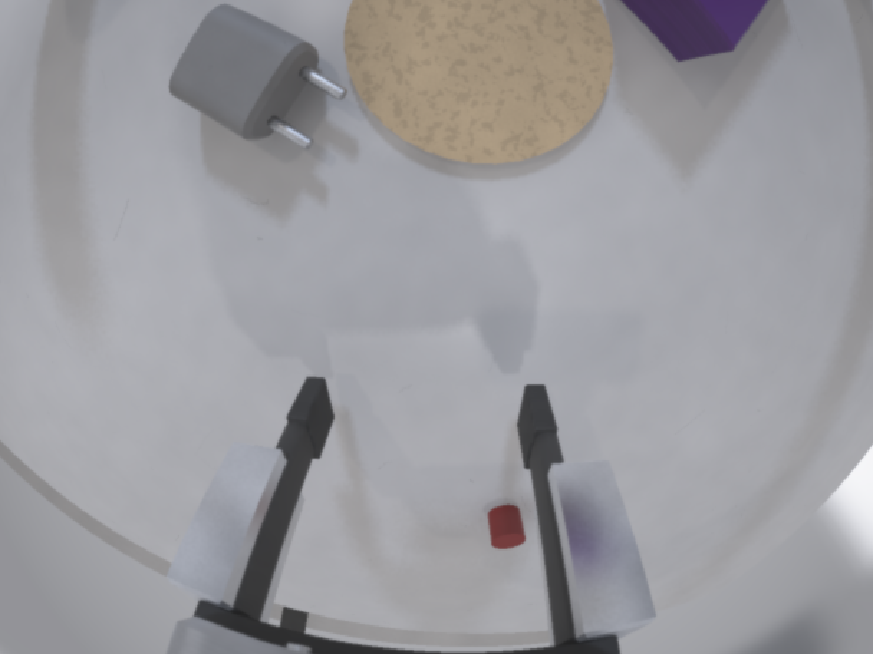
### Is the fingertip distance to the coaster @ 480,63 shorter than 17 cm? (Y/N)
Y.

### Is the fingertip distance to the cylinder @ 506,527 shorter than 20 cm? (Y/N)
Y.

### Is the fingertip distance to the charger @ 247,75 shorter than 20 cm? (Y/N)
Y.

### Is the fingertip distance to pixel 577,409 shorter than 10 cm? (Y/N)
Y.

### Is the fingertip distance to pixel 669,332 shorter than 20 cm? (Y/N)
Y.

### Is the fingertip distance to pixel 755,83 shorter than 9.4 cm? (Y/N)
N.

